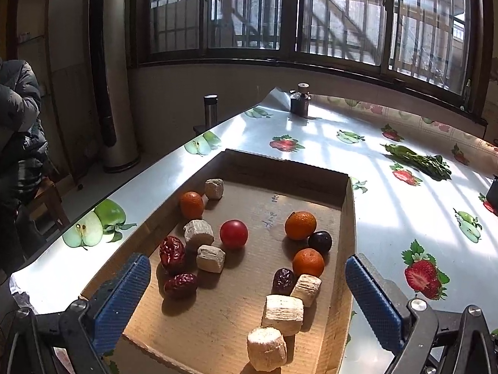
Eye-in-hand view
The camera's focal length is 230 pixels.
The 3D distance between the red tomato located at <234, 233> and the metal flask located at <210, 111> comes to 1.070 m.
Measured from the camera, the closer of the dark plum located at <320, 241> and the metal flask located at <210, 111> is the dark plum.
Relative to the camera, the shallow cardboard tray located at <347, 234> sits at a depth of 0.238 m.
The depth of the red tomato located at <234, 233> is 0.232 m.
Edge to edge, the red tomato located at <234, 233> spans 0.030 m.
